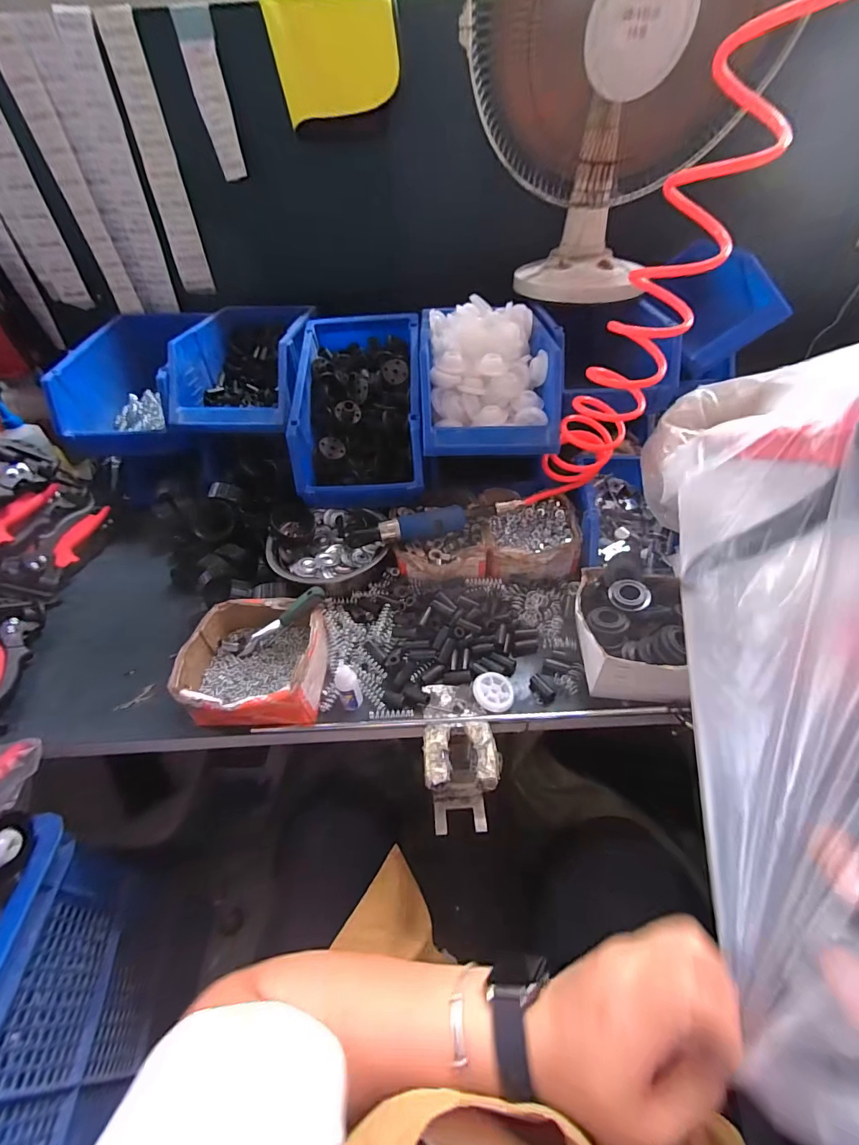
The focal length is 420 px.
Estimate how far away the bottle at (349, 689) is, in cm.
50.0
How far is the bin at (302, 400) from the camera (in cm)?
72.5
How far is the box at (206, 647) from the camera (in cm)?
52.7
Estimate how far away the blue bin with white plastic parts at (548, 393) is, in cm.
66.3
